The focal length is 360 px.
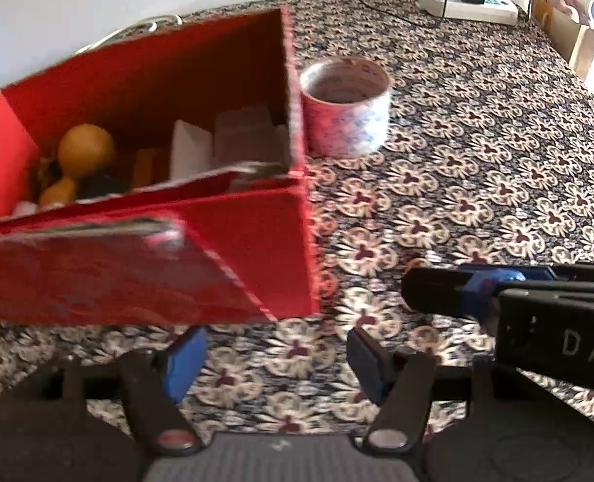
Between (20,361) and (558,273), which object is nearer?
(558,273)

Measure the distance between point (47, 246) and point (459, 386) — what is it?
17.7cm

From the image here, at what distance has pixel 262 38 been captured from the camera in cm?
25.1

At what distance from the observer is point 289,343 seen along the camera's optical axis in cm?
22.7

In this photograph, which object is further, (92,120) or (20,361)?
(92,120)

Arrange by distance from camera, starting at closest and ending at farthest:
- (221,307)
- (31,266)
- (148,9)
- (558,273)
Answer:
(558,273) → (31,266) → (221,307) → (148,9)

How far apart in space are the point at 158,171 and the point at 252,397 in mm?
216

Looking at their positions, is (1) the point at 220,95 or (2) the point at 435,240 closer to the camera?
(2) the point at 435,240

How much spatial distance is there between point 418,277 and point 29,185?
37.1cm

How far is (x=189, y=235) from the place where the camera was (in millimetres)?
144

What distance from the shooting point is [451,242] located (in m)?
0.256

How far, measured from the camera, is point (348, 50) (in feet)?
1.359

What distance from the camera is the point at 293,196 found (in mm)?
133

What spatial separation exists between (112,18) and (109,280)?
2.089ft

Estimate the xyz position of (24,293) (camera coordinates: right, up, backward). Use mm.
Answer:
(-181, -34, -189)

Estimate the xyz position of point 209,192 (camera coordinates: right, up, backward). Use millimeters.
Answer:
(-35, 20, -142)

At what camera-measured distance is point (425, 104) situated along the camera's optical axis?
0.343 meters

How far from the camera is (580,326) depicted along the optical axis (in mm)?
78

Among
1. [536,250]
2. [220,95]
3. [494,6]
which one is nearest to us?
[536,250]

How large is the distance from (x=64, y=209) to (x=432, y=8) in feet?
1.881

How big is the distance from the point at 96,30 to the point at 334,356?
0.730 m

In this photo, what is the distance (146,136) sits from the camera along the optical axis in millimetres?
324

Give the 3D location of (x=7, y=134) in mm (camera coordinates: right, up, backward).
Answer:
(-285, 107, -259)
